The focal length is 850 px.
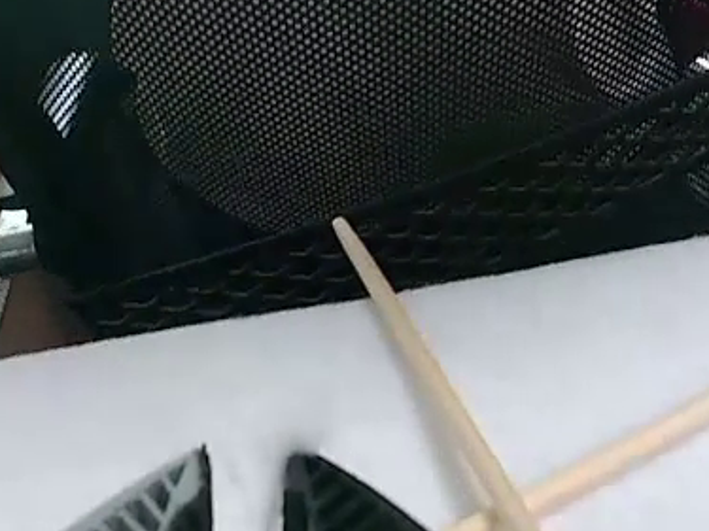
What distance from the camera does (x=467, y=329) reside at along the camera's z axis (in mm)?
230

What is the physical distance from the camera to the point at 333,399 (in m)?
0.219

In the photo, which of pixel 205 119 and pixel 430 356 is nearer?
pixel 430 356

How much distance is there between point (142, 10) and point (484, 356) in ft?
0.766

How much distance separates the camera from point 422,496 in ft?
0.641

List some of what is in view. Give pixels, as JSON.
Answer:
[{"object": "black mesh chair", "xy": [449, 40]}]

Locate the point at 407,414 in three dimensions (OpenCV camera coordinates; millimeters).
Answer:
(13, 37, 213)

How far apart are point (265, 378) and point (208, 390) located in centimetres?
1.5

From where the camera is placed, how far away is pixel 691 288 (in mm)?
230

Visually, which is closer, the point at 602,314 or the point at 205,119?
the point at 602,314

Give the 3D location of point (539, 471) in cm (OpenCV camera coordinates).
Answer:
(4.1, 4.6, 19.5)

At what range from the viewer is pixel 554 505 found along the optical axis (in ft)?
0.617

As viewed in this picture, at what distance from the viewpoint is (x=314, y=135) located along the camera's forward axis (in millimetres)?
427

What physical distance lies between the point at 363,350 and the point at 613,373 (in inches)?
2.44

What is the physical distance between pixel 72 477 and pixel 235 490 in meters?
0.042

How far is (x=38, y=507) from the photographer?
199 mm

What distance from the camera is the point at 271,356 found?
231 millimetres
